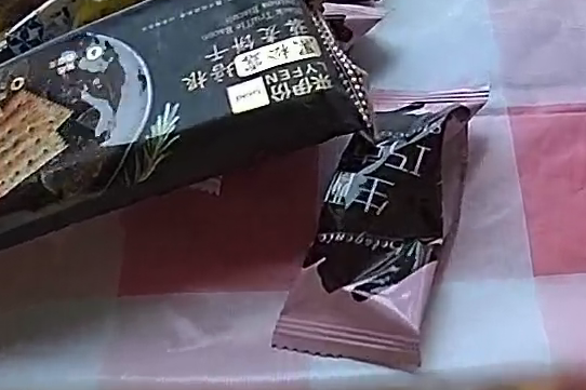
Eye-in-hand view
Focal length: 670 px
Excluding the object nearer the left edge of the view, which one remains, the pink-edged dark packet at (x=384, y=240) or the black cracker pack?
the pink-edged dark packet
Does moving the pink-edged dark packet at (x=384, y=240) rightward, as the camera sees it, eat into the gap between it and the black cracker pack?
no
